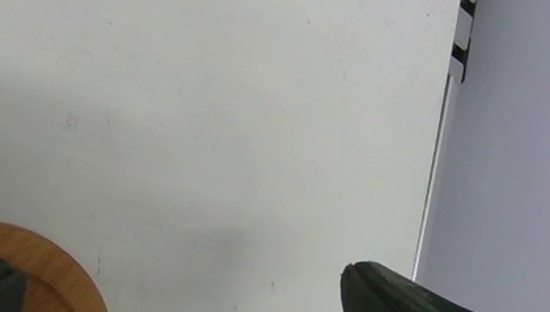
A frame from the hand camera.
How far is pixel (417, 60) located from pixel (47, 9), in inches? 7.4 in
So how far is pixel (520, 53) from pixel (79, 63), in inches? 11.1 in
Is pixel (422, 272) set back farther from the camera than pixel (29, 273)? yes
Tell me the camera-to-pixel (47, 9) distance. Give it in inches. 6.1 in
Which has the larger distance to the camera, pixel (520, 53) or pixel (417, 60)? pixel (520, 53)
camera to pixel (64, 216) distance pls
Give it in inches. 6.3 in
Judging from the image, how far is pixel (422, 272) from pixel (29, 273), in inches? 10.4 in
